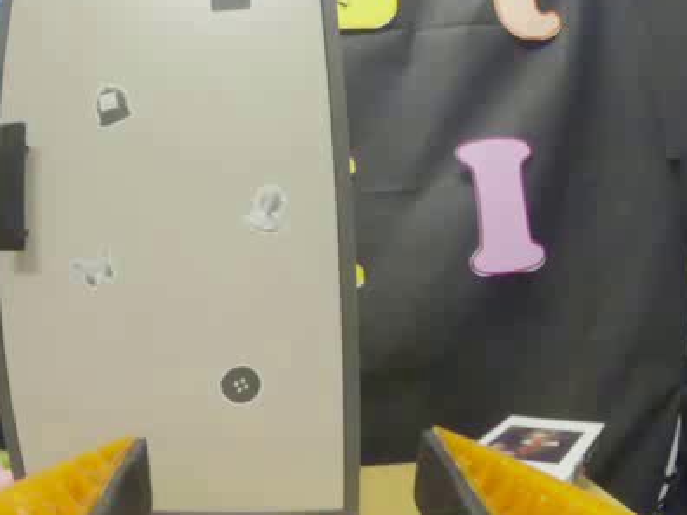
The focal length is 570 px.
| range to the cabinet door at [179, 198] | 53cm |
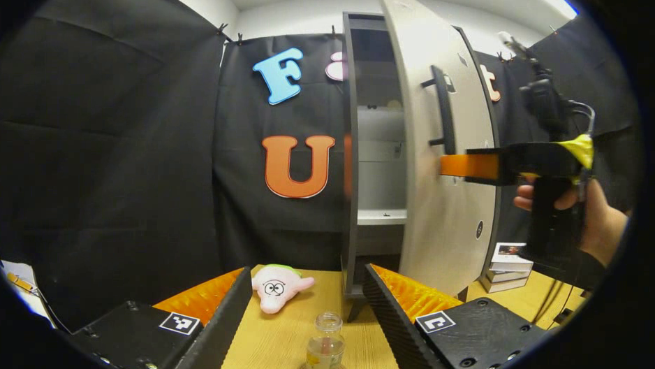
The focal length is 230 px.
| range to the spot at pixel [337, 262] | 87cm |
